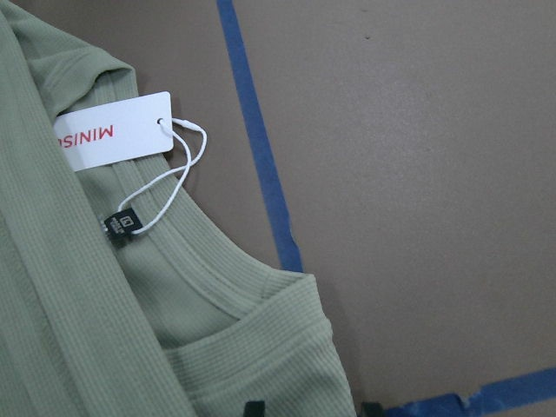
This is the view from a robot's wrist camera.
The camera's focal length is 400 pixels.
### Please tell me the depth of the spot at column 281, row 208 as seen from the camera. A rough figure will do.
19 centimetres or so.

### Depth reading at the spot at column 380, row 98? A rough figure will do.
It's 21 centimetres away.

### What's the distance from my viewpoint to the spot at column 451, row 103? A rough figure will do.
The depth is 20 centimetres.

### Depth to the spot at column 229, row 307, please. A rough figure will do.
17 centimetres from the camera.

